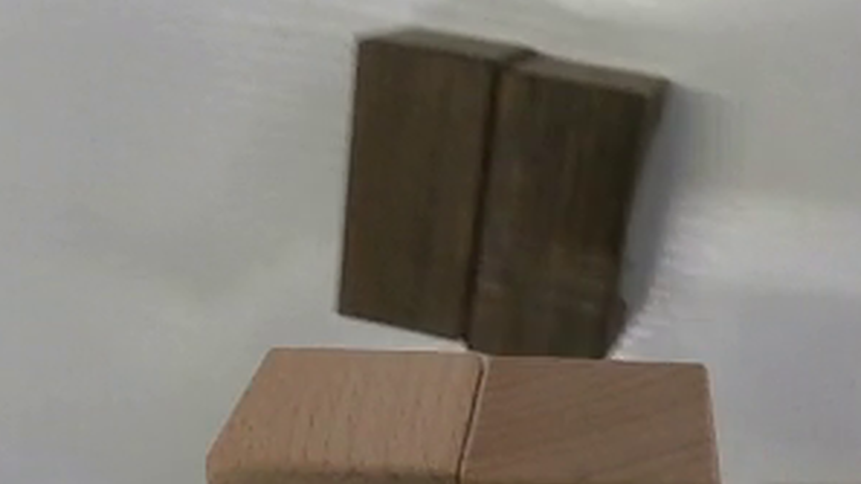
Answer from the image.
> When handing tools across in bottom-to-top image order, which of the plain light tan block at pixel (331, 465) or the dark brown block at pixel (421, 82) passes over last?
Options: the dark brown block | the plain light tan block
the dark brown block
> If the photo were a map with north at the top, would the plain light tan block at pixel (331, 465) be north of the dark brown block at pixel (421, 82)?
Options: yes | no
no
